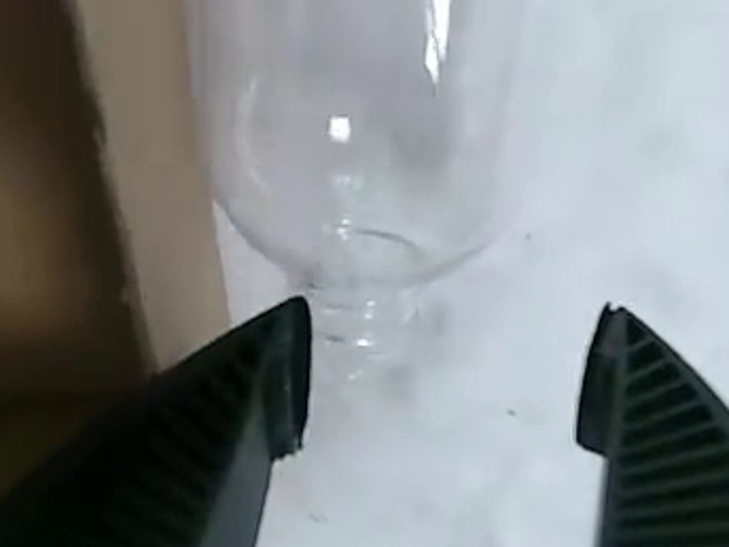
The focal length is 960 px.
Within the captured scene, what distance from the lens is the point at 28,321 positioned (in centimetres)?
16.7

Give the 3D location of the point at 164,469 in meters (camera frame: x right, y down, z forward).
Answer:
(-0.021, 0.021, 0.104)

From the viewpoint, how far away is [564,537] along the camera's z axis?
7.62 inches

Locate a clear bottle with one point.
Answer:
[325,41]

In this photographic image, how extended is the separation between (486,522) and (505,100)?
0.289 ft

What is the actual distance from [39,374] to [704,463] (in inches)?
4.62

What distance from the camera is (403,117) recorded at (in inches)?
5.80

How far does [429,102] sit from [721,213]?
50 mm

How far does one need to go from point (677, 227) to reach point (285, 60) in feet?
0.223

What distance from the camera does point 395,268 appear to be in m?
0.162

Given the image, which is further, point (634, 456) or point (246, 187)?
point (246, 187)

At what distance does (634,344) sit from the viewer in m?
0.123

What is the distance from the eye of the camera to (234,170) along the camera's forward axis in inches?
6.03

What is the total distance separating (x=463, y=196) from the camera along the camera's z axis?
0.507 ft

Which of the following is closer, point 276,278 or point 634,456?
point 634,456

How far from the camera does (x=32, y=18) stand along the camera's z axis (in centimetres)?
13.9

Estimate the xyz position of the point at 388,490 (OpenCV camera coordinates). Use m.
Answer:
(0.005, 0.042, 0.189)
